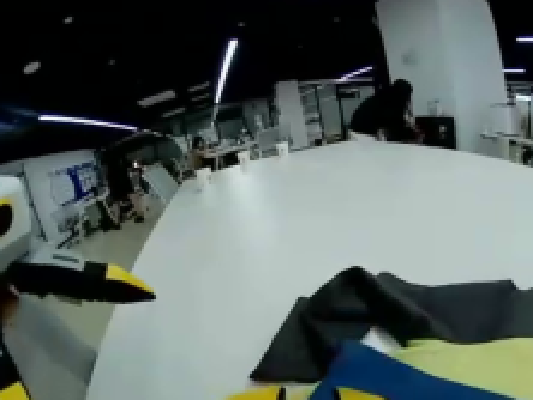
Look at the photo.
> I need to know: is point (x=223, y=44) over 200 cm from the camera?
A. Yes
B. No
A. Yes
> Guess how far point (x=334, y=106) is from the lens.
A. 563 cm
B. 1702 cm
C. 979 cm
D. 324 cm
A. 563 cm
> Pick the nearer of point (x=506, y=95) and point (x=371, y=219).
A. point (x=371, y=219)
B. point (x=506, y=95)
A. point (x=371, y=219)
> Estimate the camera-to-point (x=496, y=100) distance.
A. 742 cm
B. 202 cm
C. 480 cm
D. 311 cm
B. 202 cm
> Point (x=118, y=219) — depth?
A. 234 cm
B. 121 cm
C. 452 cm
C. 452 cm
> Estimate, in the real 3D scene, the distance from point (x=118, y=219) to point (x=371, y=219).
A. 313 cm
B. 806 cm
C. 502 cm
C. 502 cm
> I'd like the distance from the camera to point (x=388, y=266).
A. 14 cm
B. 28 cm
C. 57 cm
B. 28 cm
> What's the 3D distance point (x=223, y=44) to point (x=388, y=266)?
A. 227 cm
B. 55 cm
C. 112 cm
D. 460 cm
D. 460 cm
